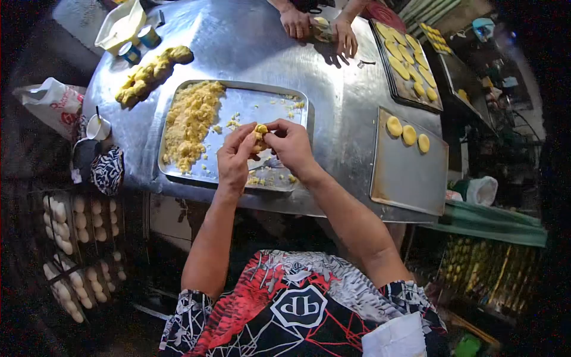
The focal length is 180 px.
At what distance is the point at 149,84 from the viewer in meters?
0.441

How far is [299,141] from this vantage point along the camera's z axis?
1.127ft

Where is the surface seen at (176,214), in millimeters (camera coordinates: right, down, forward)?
(-783, 250, 1282)

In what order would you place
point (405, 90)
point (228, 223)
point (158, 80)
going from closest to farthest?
point (228, 223), point (158, 80), point (405, 90)

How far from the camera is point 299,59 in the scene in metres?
0.505

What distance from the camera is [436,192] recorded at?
50.6cm

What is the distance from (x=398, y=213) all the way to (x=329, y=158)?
0.319m

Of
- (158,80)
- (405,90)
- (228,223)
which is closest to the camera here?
(228,223)

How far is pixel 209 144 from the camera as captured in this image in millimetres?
484

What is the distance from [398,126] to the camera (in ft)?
1.675

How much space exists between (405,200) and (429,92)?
55.3 cm

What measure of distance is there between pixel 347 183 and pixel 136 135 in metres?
0.693

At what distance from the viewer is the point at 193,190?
46.8 centimetres

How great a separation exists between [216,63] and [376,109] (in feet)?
1.867

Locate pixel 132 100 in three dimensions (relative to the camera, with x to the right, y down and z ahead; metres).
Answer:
(-0.500, -0.289, 0.446)

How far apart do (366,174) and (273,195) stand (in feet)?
0.965

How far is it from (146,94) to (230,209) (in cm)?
51.7

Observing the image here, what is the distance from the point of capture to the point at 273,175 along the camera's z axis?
0.500 meters

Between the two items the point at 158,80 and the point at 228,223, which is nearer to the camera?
the point at 228,223

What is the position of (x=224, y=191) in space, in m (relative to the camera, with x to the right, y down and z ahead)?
(-0.096, 0.017, 0.341)

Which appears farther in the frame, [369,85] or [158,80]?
[369,85]

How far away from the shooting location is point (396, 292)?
200 mm
